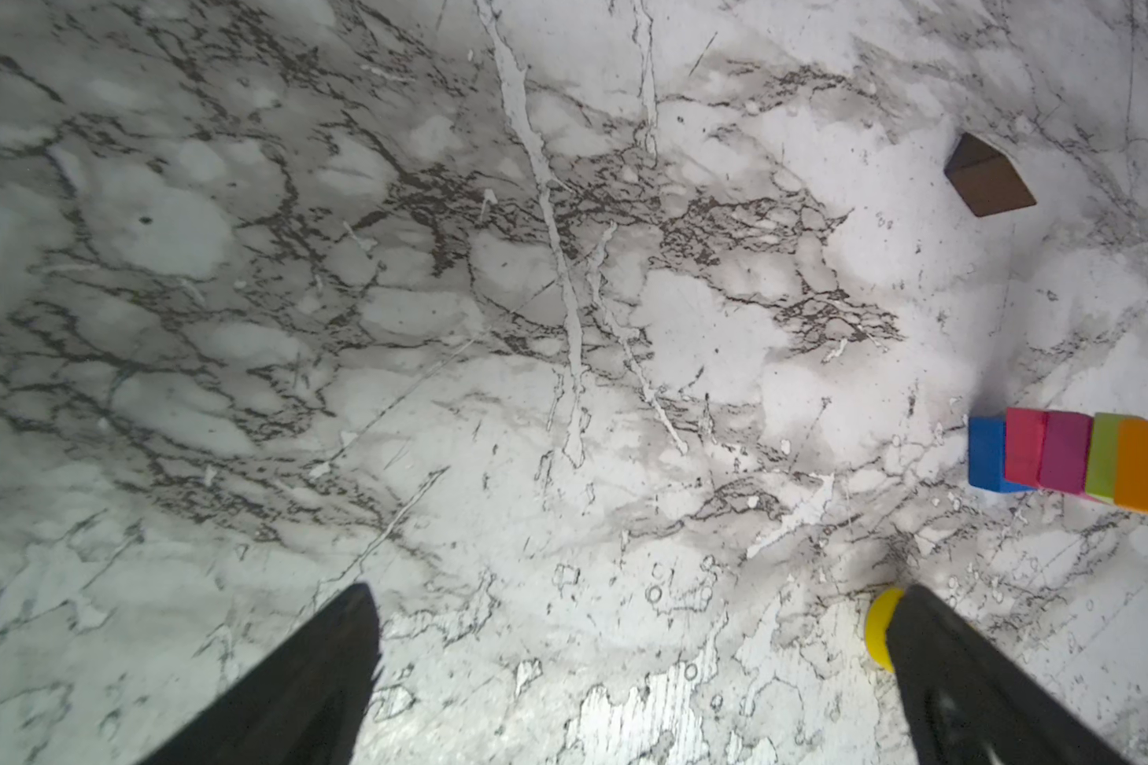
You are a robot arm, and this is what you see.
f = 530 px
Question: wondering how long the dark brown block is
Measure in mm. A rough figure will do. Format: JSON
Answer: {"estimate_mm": 37}

